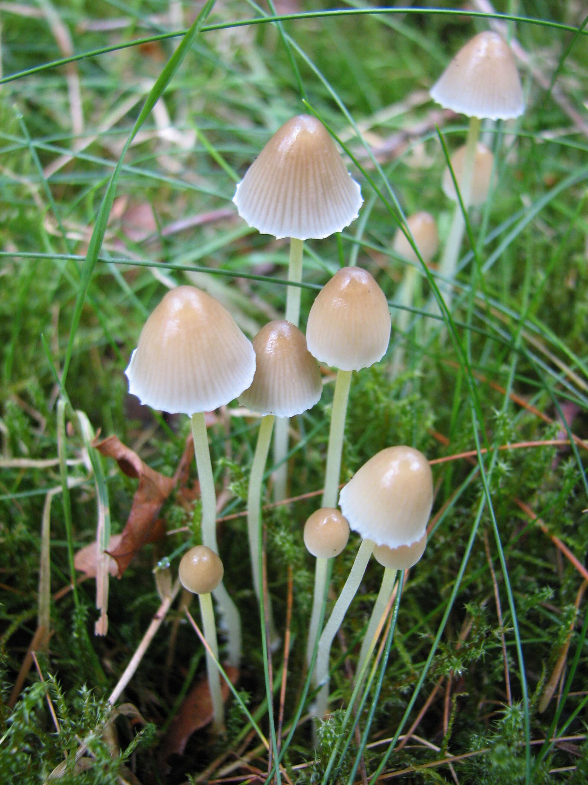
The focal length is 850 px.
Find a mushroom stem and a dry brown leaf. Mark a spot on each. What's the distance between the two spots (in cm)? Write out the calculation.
Mushroom stem: pixel (210, 532), depth: about 13.0 cm
Dry brown leaf: pixel (194, 713), depth: about 13.8 cm
Offset in the image plane: about 3.1 cm
Depth offset = 13.8 - 13.0 = 0.8 cm
Straight-line distance = sqrt(offset in the image plane^2 + depth offset^2) = sqrt(3.1^2 + 0.8^2) = 3.2 cm
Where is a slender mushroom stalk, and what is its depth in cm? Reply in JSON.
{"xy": [344, 349], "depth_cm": 11.4}
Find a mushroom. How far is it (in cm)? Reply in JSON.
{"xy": [295, 212], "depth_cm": 12.1}
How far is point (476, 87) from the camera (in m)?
0.15
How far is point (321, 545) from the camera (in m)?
0.12
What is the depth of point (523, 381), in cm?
18.0
